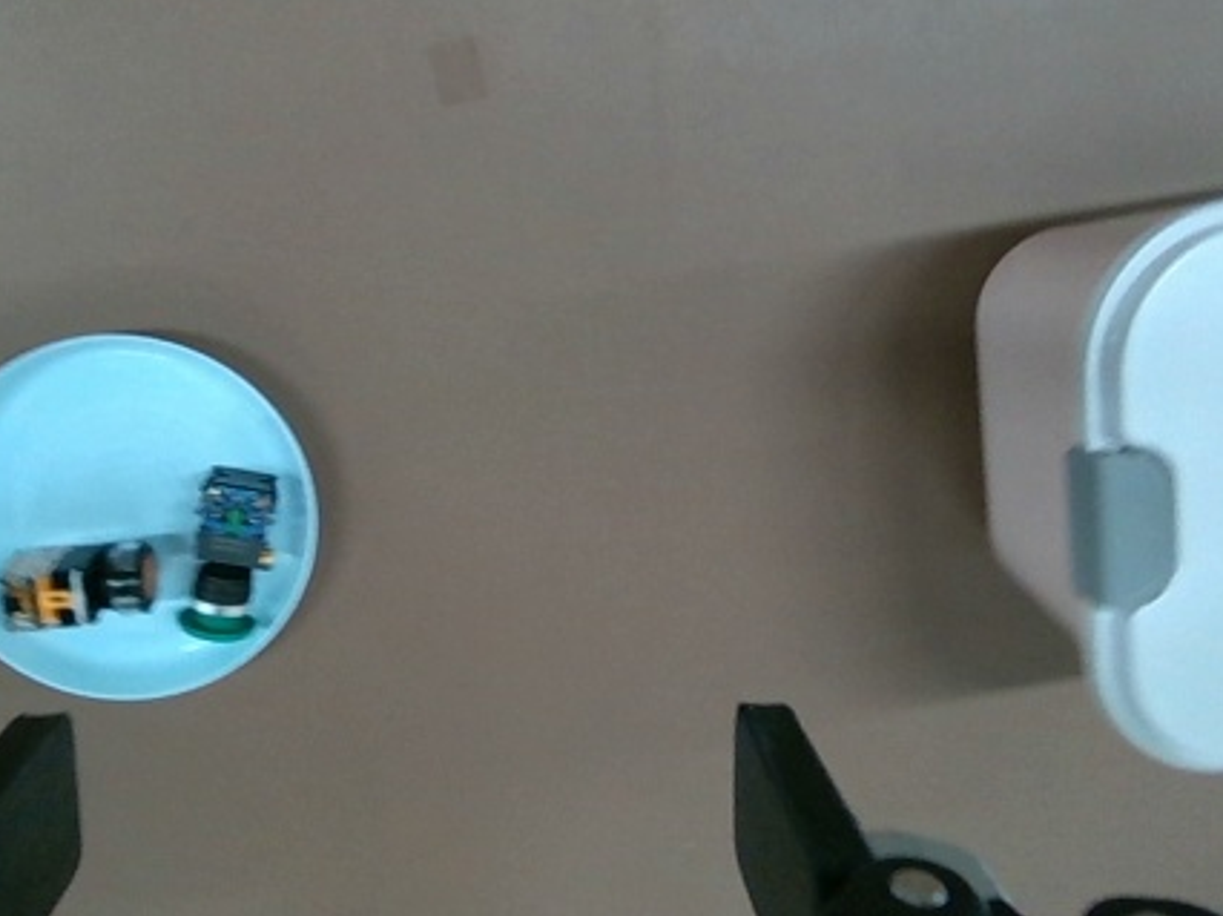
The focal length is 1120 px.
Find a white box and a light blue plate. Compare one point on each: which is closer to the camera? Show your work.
White box: pixel (1184, 366), depth: about 41.2 cm
Light blue plate: pixel (87, 440), depth: about 54.0 cm
Depths: 41.2 < 54.0
Answer: white box
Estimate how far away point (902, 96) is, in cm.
54.4
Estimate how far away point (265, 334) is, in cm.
53.9
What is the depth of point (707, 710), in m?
0.59
